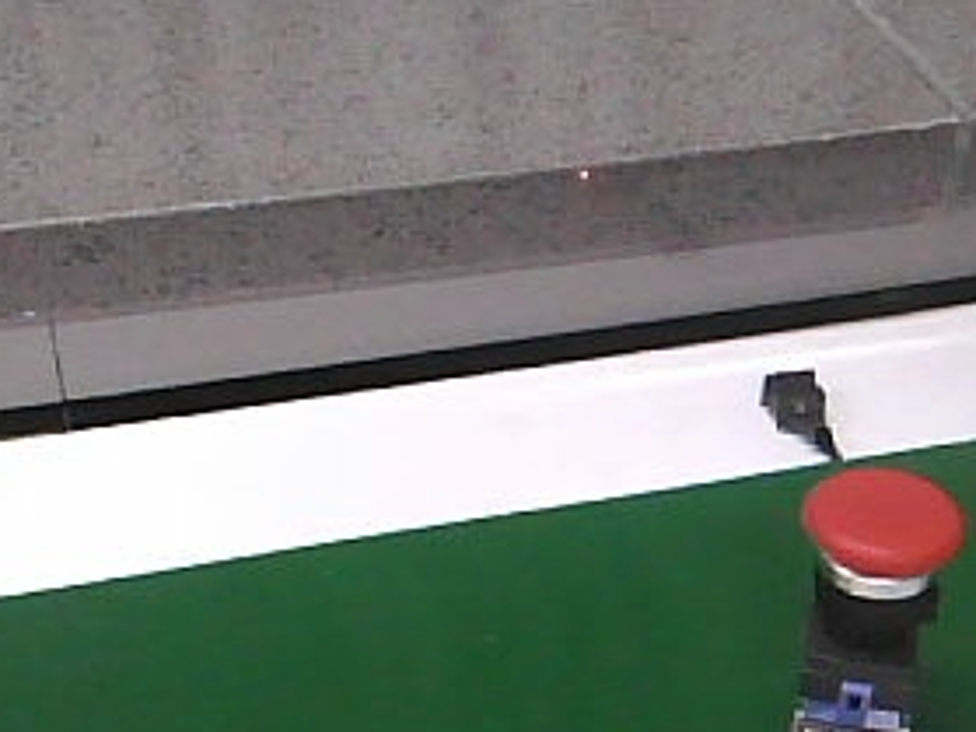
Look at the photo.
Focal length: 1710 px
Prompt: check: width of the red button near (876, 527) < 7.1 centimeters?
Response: Yes.

